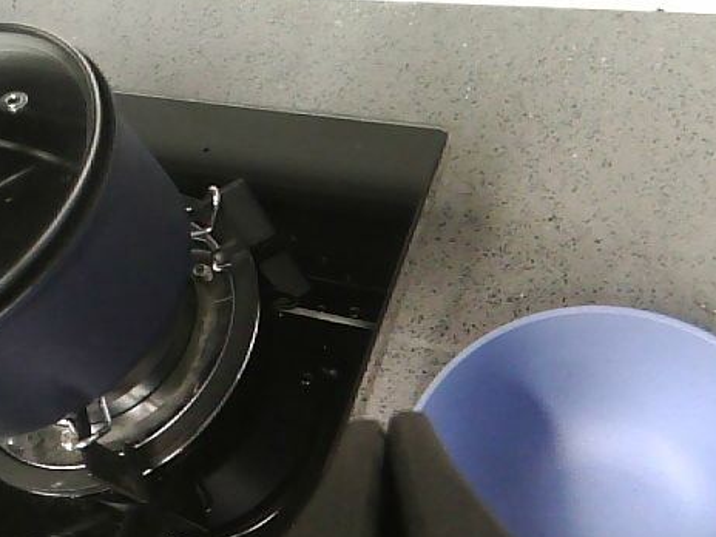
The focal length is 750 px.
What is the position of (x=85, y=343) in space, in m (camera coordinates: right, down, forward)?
(-0.106, 0.029, 0.302)

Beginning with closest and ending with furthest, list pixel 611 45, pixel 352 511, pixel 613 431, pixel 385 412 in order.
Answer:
1. pixel 352 511
2. pixel 613 431
3. pixel 385 412
4. pixel 611 45

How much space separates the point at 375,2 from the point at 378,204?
172mm

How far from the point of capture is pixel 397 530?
0.297ft

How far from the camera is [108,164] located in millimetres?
289

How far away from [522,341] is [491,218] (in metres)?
0.12

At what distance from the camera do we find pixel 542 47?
0.46 metres

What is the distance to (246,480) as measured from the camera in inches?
14.19

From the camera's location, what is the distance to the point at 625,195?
0.39m

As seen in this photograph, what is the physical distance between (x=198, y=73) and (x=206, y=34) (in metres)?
0.04

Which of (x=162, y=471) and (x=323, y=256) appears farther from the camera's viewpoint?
(x=323, y=256)

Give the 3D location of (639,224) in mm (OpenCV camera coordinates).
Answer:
(143, -22, 379)

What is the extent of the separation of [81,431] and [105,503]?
50 millimetres

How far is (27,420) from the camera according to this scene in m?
0.32

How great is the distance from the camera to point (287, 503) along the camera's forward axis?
0.35 metres

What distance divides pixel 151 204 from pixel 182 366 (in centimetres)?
10.1

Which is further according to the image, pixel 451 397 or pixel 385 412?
pixel 385 412

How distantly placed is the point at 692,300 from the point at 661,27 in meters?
0.18

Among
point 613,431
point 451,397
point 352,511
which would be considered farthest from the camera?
point 613,431

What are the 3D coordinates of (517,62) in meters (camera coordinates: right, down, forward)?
(0.097, -0.125, 0.455)

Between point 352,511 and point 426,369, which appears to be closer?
point 352,511

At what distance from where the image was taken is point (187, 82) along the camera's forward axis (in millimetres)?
524

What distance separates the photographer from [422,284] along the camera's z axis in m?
0.40
